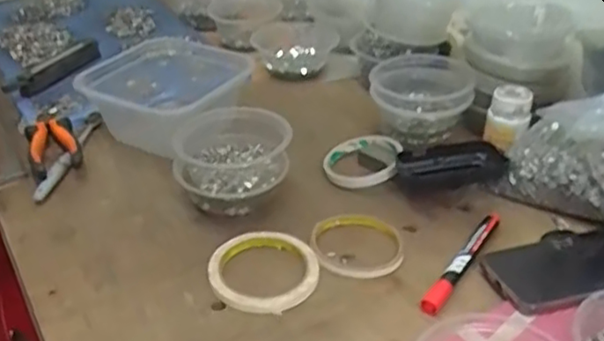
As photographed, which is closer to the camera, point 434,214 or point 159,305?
point 159,305

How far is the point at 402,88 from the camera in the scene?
0.794 m

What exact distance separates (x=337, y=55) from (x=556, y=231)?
1.353ft

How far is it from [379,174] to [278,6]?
1.333 feet

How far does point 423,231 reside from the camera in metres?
0.635

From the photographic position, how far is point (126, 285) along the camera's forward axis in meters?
0.583

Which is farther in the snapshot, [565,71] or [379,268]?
[565,71]

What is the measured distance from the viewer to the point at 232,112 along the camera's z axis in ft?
2.257

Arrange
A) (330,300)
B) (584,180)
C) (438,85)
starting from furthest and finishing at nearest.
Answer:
(438,85) → (584,180) → (330,300)

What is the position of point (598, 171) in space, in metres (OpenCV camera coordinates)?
(0.272, 0.001, 0.607)

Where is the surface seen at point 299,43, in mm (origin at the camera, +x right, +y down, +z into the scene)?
(-4, -188, 961)

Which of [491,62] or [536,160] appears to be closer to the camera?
[536,160]

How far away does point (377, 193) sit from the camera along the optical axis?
0.681 m

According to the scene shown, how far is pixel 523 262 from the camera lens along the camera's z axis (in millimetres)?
741

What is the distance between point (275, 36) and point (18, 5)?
44.7cm

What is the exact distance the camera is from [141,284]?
586 millimetres

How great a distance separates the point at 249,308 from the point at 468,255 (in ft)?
0.661

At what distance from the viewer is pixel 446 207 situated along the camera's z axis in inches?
25.71

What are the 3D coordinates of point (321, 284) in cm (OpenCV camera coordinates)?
(1.7, 9.9, 56.3)

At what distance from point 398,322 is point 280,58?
0.520m

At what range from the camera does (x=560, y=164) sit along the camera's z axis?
2.056 feet

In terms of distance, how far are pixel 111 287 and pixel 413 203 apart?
307mm

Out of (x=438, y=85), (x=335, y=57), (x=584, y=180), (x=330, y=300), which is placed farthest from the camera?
(x=335, y=57)
